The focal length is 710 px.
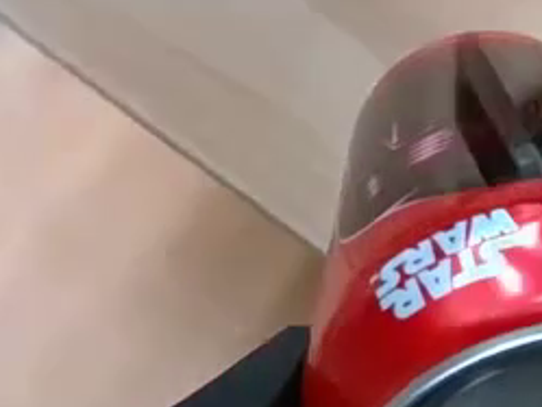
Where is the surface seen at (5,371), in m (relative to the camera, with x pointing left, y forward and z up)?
(0.145, 0.424, -0.094)

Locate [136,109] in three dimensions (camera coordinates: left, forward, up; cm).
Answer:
(5.4, 31.1, 3.8)

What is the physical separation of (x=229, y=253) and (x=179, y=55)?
165mm

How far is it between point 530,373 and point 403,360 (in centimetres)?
1.3

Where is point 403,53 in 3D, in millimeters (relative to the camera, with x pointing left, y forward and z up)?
(-62, 329, 70)

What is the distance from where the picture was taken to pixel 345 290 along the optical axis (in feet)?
0.277

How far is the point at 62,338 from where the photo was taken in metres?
0.431

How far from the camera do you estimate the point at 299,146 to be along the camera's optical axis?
1.029ft

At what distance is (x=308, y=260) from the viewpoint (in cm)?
45.6

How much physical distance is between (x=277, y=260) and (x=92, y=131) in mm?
136

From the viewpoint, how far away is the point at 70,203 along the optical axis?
0.449 metres

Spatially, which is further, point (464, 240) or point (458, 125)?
point (458, 125)

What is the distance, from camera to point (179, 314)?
44.1cm

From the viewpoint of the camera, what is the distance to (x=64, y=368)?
16.83 inches

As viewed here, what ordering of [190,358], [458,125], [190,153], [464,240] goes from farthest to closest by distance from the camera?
1. [190,358]
2. [190,153]
3. [458,125]
4. [464,240]

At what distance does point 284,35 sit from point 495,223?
0.860 ft

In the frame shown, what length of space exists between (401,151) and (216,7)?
9.24 inches

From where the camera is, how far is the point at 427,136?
0.104 m

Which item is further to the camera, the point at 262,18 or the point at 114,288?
the point at 114,288

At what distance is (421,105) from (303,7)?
22.2 cm

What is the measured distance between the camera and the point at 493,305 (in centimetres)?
6.9

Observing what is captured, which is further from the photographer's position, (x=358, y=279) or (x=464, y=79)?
(x=464, y=79)

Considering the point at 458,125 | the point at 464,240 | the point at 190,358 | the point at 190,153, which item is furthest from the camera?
the point at 190,358
